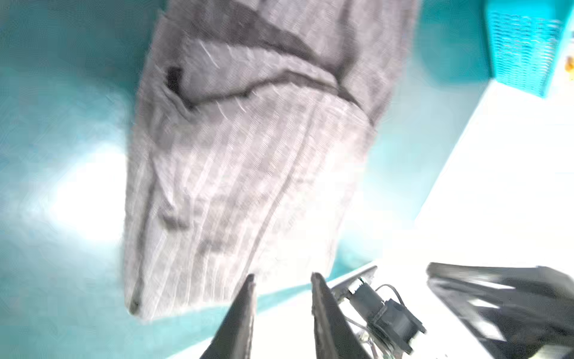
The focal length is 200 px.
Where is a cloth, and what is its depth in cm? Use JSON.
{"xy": [268, 79], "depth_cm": 12.3}
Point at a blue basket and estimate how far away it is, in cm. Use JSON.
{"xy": [519, 50], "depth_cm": 34.0}
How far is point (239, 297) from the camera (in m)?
0.079
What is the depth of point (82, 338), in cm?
16.2
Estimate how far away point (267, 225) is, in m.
0.180
